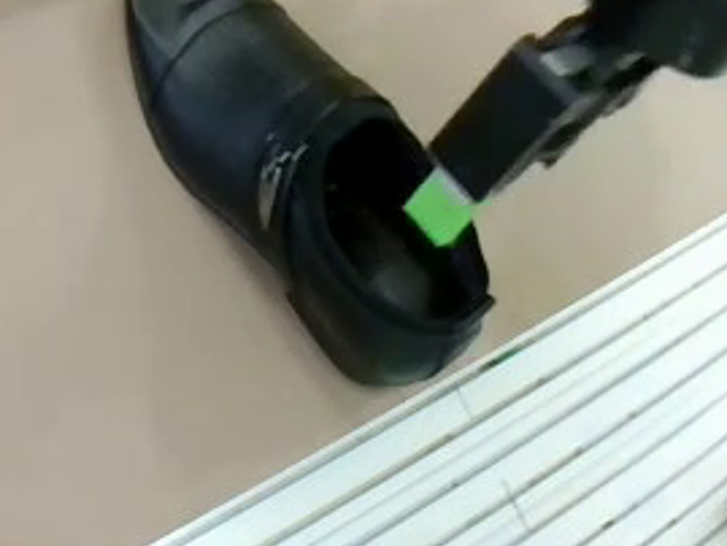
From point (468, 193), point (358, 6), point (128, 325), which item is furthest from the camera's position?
point (358, 6)

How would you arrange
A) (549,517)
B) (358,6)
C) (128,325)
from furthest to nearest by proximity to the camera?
1. (549,517)
2. (358,6)
3. (128,325)

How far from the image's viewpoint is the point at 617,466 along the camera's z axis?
73.2cm

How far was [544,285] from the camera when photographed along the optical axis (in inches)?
22.82

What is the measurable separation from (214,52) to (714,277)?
511 mm

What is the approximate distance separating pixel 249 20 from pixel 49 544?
0.282 metres

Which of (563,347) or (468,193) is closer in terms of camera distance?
(468,193)

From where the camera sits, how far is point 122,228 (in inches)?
19.41

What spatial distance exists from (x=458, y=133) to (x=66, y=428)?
239 mm

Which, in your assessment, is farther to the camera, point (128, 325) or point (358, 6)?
point (358, 6)

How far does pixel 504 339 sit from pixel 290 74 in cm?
19.7

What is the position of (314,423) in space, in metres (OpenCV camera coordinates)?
(-0.025, 0.077, 0.505)

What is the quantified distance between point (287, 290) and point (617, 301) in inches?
14.55

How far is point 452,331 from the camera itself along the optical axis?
1.495 ft

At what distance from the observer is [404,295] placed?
47.5 centimetres

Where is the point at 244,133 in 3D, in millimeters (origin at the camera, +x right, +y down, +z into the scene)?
(-56, -67, 468)

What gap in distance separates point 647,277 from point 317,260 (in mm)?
420

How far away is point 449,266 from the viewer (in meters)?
0.469

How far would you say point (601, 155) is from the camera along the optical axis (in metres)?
0.622

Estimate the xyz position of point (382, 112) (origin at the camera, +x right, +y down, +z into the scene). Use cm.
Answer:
(1.0, -7.5, 45.4)

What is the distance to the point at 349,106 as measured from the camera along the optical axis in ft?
1.474

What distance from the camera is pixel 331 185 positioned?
47.8cm
